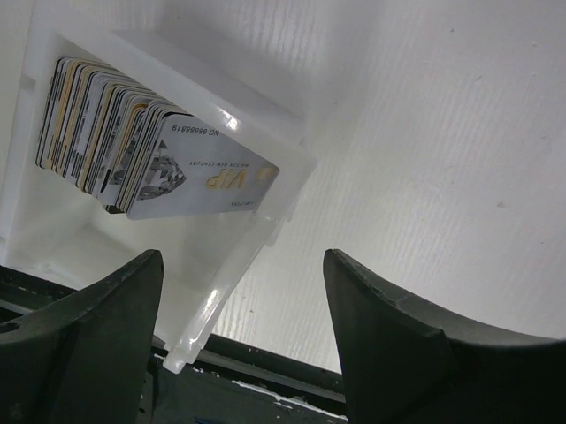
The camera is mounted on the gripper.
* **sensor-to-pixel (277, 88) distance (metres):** 0.205
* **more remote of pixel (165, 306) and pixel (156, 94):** pixel (165, 306)
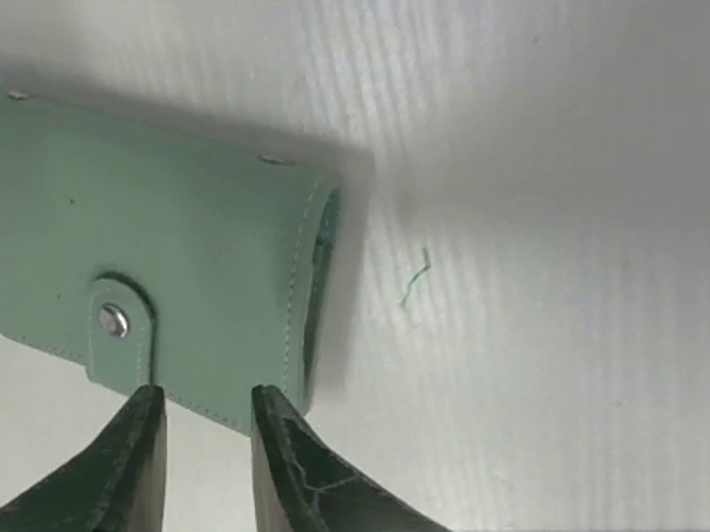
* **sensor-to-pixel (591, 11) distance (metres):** 0.144
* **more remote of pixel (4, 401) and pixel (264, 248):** pixel (4, 401)
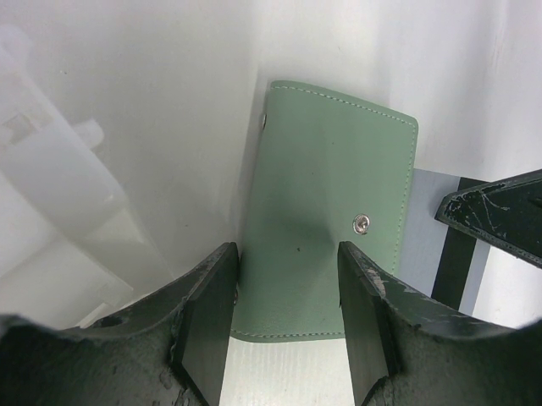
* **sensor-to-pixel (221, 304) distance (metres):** 0.113
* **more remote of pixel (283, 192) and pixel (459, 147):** pixel (459, 147)
